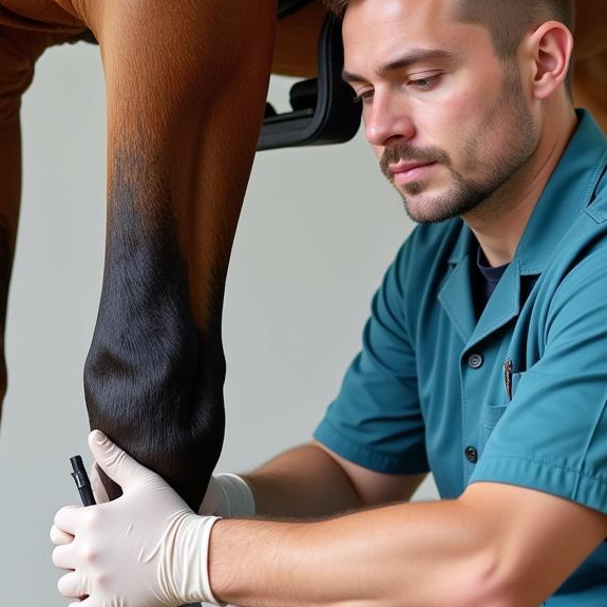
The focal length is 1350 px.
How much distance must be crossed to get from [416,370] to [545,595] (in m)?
0.45

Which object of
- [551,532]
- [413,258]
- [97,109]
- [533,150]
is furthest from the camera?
[97,109]

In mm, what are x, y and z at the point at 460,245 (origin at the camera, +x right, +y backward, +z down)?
(146, -1260, -54)

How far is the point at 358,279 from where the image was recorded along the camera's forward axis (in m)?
2.63

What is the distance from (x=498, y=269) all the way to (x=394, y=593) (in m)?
0.37

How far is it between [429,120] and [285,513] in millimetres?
447

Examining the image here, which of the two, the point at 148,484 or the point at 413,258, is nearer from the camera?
the point at 148,484

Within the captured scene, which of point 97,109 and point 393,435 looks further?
point 97,109

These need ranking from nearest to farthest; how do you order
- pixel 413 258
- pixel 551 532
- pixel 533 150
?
1. pixel 551 532
2. pixel 533 150
3. pixel 413 258

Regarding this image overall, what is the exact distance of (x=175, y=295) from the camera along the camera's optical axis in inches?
39.5

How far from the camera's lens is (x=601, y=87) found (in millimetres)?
1927

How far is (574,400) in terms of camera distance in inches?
36.5

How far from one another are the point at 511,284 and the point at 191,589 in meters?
0.36

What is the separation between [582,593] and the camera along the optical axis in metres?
1.12

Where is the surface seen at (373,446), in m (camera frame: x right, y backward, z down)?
(0.07, -1.38, 0.15)

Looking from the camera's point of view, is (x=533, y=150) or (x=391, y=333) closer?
(x=533, y=150)

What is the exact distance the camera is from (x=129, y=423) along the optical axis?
101 centimetres

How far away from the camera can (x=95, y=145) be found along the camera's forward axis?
2569 millimetres

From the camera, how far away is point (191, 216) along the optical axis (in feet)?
3.32

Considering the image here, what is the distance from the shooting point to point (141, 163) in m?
0.99

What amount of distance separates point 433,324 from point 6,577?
1.58 m

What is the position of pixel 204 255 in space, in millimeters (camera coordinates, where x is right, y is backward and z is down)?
(-75, -1022, -36)

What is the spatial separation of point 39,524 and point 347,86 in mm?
1639
